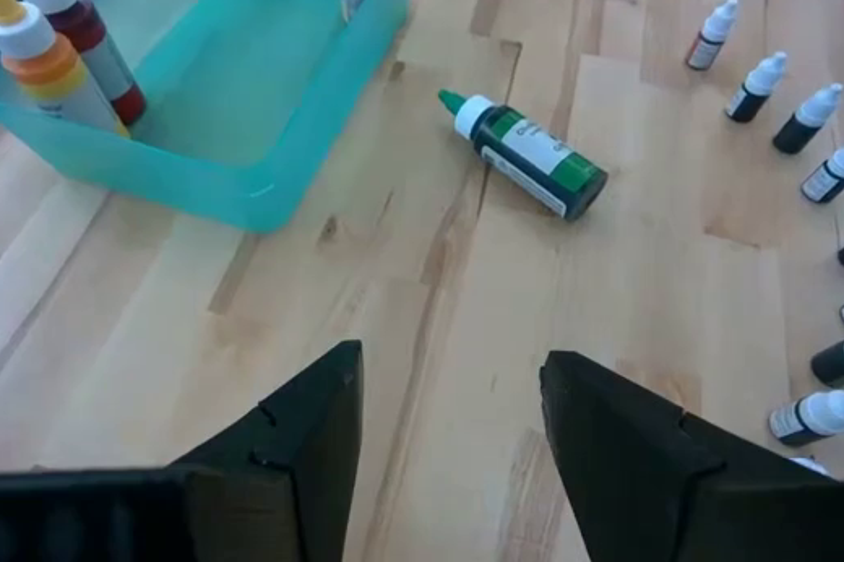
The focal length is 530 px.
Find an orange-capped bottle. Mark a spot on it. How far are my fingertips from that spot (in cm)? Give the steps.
Where the fingertips would meet: pixel (458, 366), depth ≈ 11.0 cm
Orange-capped bottle: pixel (43, 64), depth ≈ 27.0 cm
Forward = object depth − fingertip depth = 27.0 − 11.0 = 16.0 cm
Right of the fingertips ≈ -20.1 cm
Down from the fingertips ≈ -12.8 cm
Total distance = √(forward² + right² + down²) = √(16.0² + (-20.1)² + (-12.8)²) = 28.7 cm
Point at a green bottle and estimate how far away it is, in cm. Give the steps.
Position in the image: (562, 179)
Edges: (499, 169), (534, 122)
Apparent size = √((534 − 499)² + (169 − 122)²) = 59 px
Physical size ≈ 3.3 cm
Depth = focal length × physical size ÷ apparent size = 530 × 3.3 ÷ 59 = 29.6 cm
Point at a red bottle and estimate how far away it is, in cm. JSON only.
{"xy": [57, 0], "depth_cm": 27.7}
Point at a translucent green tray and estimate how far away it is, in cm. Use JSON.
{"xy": [252, 64], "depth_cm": 38.4}
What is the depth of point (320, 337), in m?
0.278
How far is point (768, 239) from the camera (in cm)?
30.8
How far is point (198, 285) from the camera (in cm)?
29.4
